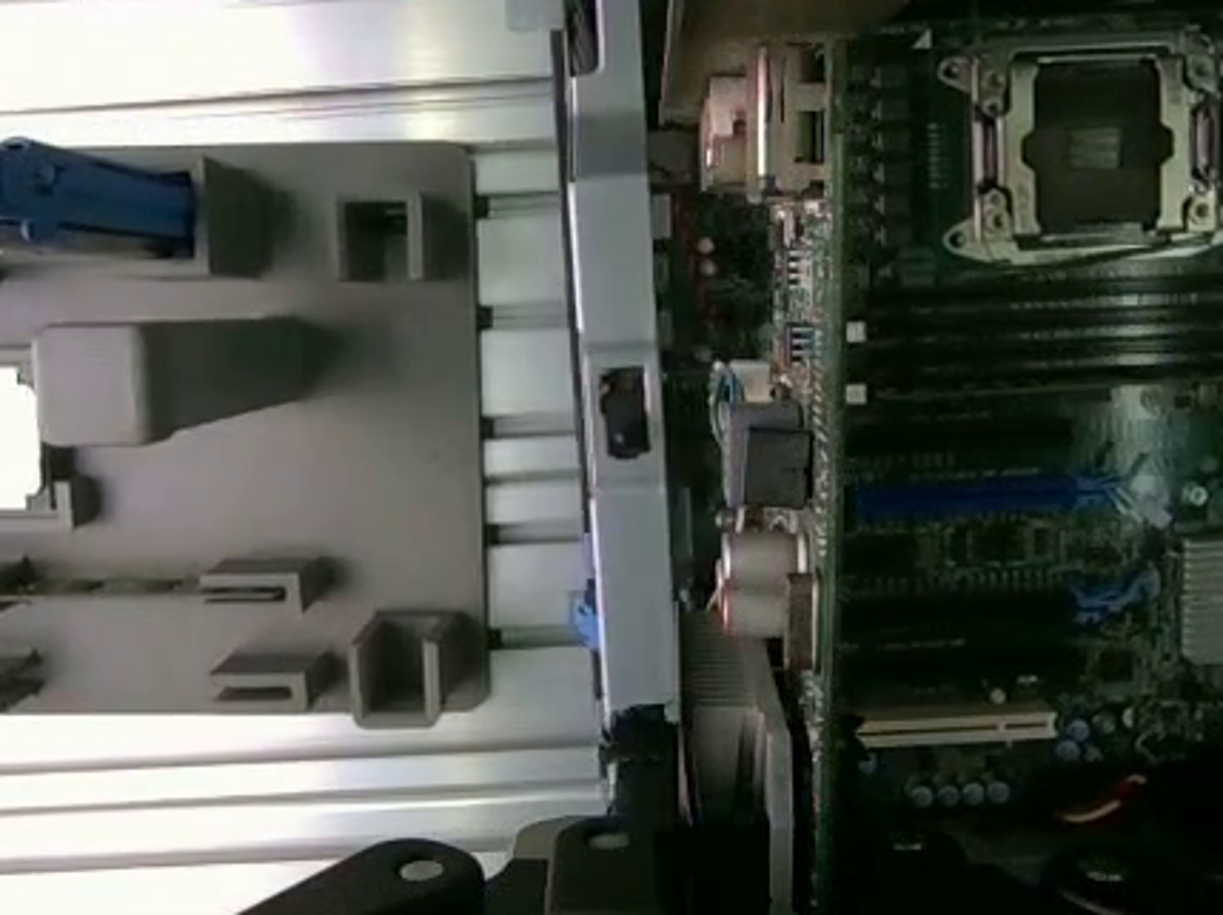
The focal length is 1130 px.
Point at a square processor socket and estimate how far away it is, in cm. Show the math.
Pixel: (1096, 126)
Edge pixels: (974, 155), (1219, 142)
Apparent size = sqrt((1219 - 974)^2 + (155 - 142)^2) = 245 px
True size ≈ 8.3 cm
Depth = focal length * true size / apparent size = 1130 * 8.3 / 245 = 38.3 cm
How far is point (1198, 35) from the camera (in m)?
0.372
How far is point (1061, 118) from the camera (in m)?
0.377
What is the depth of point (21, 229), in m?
0.271
